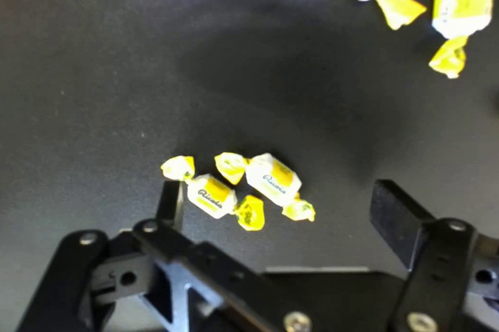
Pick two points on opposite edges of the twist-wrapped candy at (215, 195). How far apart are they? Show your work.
Physical size ≈ 6.1 cm
Edge pixels: (163, 163), (263, 225)
Size in the image = √((263 − 163)² + (225 − 163)²) = 118 px
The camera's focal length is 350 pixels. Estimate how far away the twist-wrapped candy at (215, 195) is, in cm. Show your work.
Distance from the camera = focal length × physical size ÷ size in the image = 350 × 6.1 ÷ 118 = 18.1 cm
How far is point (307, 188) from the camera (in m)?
0.18
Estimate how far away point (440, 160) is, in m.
0.16
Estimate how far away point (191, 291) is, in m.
0.10
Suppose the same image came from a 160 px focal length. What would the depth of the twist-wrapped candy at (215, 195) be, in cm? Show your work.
Distance from the camera = focal length × physical size ÷ size in the image = 160 × 6.1 ÷ 118 = 8.3 cm
